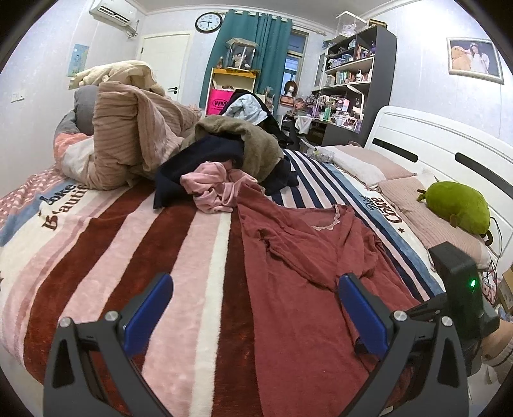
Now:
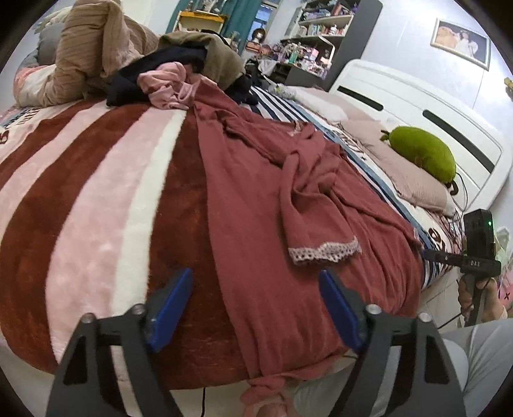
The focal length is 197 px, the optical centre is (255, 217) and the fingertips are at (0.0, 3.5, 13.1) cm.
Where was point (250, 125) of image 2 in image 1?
[289, 241]
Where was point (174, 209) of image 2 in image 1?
[230, 351]
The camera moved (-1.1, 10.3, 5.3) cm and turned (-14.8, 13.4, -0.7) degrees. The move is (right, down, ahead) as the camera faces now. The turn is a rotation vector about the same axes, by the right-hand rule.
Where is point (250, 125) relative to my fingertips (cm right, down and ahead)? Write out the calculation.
Match in image 1: (289, 241)
Lens distortion: too large to triangulate
Depth by eye ≈ 29.1 cm
Right of the camera ≈ -0.9 cm
Down from the camera ≈ -14.6 cm
Offset = (right, down, depth) − fingertips = (-0.9, -14.6, 29.1) − (0.0, 3.5, 13.1) = (-0.9, -18.1, 16.0) cm
Between the fingers? no
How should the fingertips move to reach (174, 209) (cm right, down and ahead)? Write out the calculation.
Match in image 1: (230, 351)
Lens distortion: too large to triangulate
Depth by eye ≈ 14.7 cm
Right of the camera ≈ -6.4 cm
Down from the camera ≈ -0.6 cm
Offset = (right, down, depth) − fingertips = (-6.4, -0.6, 14.7) − (0.0, 3.5, 13.1) = (-6.4, -4.1, 1.6) cm
Between the fingers? no
